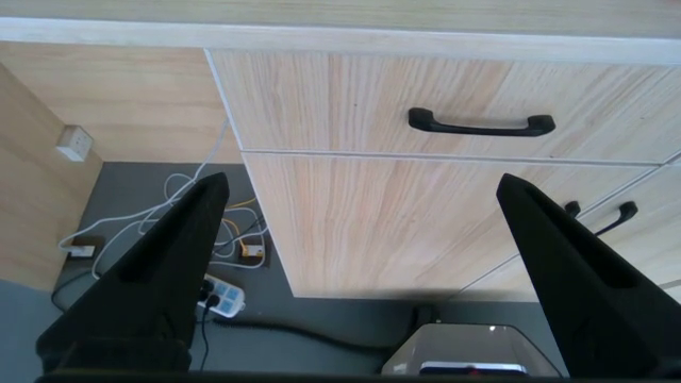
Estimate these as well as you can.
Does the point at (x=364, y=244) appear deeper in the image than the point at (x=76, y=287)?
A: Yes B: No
B
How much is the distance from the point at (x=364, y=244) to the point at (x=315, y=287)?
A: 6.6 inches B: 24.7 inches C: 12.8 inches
C
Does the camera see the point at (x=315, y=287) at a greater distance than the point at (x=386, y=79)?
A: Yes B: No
A
